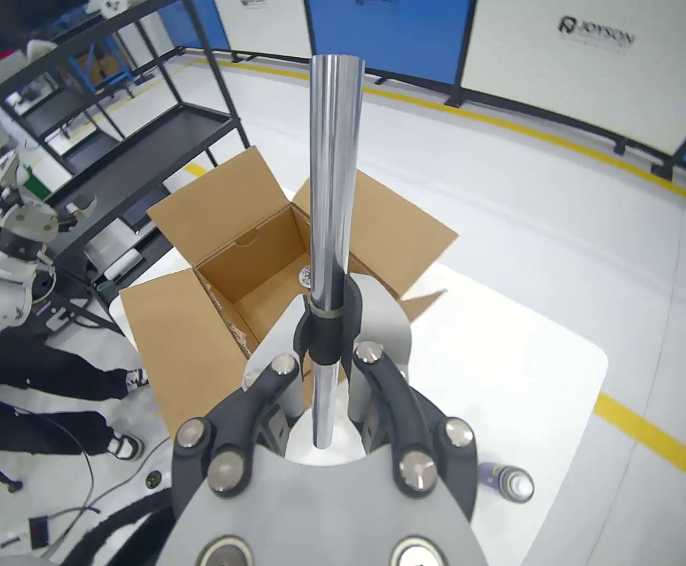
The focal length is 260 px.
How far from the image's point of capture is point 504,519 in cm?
36.4

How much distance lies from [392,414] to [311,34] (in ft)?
10.783

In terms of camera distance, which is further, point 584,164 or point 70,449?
point 584,164

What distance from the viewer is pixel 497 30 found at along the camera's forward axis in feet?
5.010

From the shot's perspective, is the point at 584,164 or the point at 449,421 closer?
the point at 449,421

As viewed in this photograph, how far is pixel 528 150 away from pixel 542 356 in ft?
6.139

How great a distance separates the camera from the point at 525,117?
186.4cm

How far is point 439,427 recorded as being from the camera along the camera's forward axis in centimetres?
6.9

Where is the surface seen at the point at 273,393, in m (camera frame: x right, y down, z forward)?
(-0.020, 0.034, 0.077)

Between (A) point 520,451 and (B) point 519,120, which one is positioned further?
(B) point 519,120

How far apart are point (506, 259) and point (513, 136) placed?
1129 mm

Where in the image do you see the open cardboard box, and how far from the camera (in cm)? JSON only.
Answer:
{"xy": [176, 321], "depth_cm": 39.6}

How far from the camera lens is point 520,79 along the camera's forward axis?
1656mm

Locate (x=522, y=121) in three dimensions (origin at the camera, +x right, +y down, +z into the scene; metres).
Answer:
(1.394, -1.219, 1.846)

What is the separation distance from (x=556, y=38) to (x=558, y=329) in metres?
2.026

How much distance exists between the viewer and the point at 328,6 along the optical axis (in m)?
2.037

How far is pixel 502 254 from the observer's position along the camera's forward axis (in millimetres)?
1328

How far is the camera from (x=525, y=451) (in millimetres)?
404

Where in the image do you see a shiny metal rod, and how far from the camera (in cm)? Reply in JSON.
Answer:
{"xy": [333, 161], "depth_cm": 8.8}
